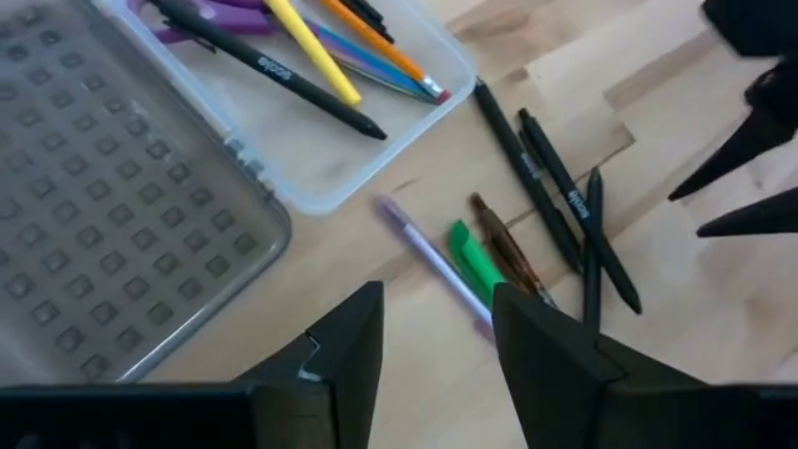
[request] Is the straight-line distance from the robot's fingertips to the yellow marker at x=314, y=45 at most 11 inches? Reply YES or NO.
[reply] YES.
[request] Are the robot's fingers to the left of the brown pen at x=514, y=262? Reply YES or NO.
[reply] YES.
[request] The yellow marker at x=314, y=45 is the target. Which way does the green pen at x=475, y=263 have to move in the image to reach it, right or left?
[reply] left
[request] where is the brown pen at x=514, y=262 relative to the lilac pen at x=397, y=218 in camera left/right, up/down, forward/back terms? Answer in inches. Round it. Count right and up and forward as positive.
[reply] +3, -1, +0
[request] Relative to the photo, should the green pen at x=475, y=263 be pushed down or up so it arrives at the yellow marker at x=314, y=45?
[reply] up
